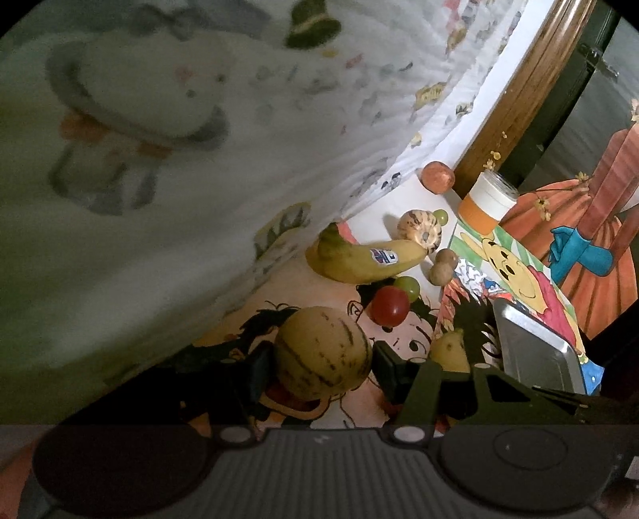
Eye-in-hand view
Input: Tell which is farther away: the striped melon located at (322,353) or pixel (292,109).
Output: striped melon located at (322,353)
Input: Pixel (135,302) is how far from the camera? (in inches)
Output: 2.5
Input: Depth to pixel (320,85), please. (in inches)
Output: 2.7
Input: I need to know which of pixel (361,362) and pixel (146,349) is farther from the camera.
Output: pixel (361,362)
